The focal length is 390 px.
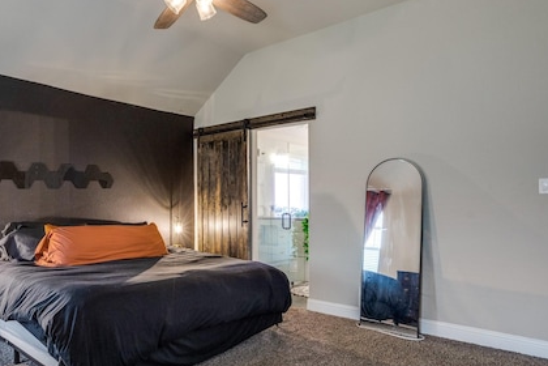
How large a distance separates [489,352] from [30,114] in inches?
178

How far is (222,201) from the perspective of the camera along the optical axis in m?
4.92

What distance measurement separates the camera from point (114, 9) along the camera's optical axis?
3.50 m

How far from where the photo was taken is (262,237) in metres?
5.42

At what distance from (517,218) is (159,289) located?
2.67 meters

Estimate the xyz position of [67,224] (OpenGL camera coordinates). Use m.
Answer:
(-2.14, -0.43, -3.89)

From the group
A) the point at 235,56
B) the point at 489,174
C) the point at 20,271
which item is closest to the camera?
the point at 20,271

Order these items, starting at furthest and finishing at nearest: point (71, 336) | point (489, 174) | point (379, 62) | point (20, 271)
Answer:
point (379, 62) → point (489, 174) → point (20, 271) → point (71, 336)

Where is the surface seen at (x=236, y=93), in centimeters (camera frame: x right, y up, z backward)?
(-48, 109, -493)

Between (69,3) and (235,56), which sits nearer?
(69,3)

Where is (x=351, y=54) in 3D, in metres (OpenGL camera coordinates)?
(0.74, 1.24, -4.02)

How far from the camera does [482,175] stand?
10.8 feet

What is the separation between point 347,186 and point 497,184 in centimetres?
125

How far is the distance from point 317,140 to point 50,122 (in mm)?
2763

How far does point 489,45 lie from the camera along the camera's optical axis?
3342 mm

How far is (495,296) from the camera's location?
3.17 metres

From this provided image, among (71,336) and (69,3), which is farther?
(69,3)

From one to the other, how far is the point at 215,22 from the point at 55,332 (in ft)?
10.4

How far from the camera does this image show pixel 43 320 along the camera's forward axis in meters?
1.99

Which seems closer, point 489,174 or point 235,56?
point 489,174

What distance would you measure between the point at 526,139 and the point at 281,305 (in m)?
2.23

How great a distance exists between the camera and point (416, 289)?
11.2 feet

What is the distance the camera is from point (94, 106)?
14.3ft
